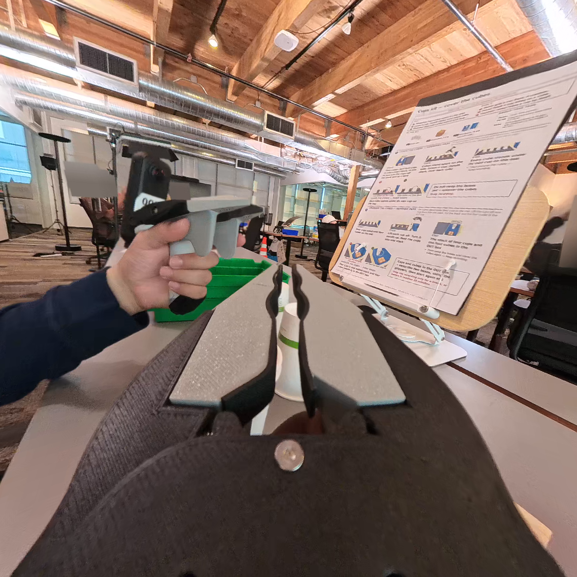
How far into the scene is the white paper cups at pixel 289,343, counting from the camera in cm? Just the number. 30.8
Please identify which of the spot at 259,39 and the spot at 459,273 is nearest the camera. spot at 459,273
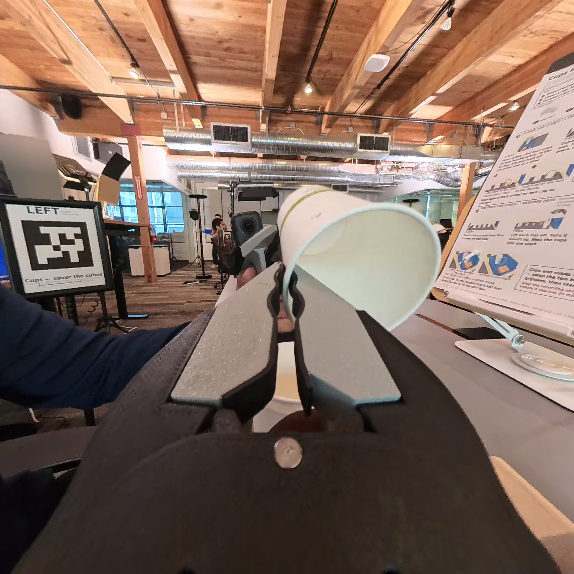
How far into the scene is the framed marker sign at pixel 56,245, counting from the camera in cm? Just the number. 76.7
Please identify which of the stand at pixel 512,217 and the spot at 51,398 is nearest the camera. spot at 51,398
